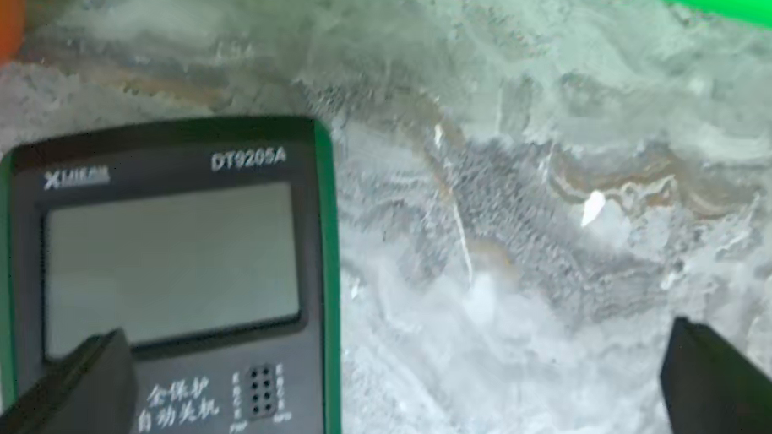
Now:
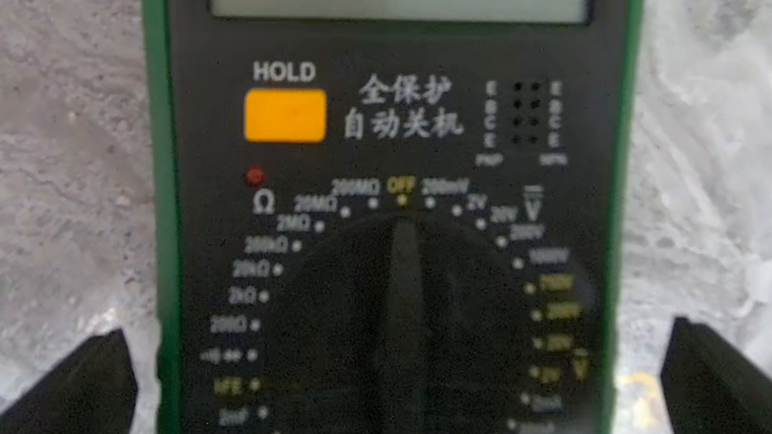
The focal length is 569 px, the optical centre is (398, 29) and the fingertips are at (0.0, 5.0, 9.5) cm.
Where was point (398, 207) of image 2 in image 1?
out of view
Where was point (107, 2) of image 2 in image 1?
out of view
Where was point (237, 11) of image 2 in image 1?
[63, 356]
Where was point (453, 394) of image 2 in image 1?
out of view
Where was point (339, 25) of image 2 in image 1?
[133, 351]
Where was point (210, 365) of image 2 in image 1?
out of view
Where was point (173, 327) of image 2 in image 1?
out of view
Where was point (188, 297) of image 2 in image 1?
out of view
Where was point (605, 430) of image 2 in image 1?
out of view
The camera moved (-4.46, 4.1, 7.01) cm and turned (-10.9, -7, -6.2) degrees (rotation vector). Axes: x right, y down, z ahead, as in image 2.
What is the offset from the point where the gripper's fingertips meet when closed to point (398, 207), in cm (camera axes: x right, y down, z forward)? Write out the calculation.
In image 1: out of view, so can't triangulate
Estimated depth ≈ 9.2 cm
Right of the camera ≈ 0.0 cm
Down from the camera ≈ 2.7 cm
Offset = (right, down, depth) − fingertips = (0.0, 2.7, 9.2) − (0.0, 5.0, 9.5) = (0.0, -2.3, -0.3) cm
Is that point where the fingertips would close? no
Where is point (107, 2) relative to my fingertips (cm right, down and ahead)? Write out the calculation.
In image 1: out of view, so can't triangulate
Estimated depth ≈ 11.0 cm
Right of the camera = (x − centre x) × depth / focal length = (107 − 398) × 11.0 / 569 = -5.6 cm
Down from the camera = (y − centre y) × depth / focal length = (2 − 29) × 11.0 / 569 = -0.5 cm
Offset = (right, down, depth) − fingertips = (-5.6, -0.5, 11.0) − (0.0, 5.0, 9.5) = (-5.6, -5.5, 1.5) cm
Is that point where the fingertips would close? no
